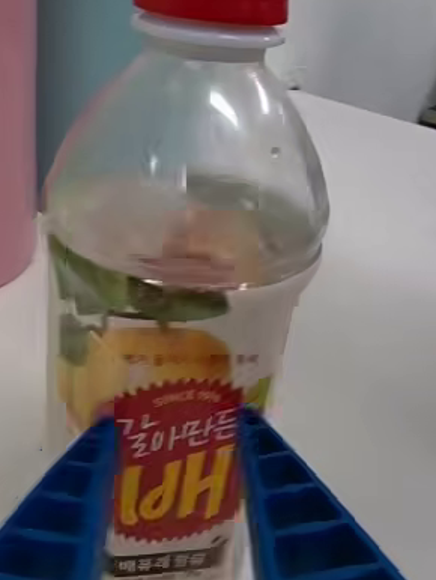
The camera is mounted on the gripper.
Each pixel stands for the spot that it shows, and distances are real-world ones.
measured distance the spot at (142, 576) to the spot at (127, 504): 3 centimetres.
measured distance the spot at (197, 359) to the spot at (9, 356): 20 centimetres.
the spot at (328, 119) distance to camera: 78 centimetres.
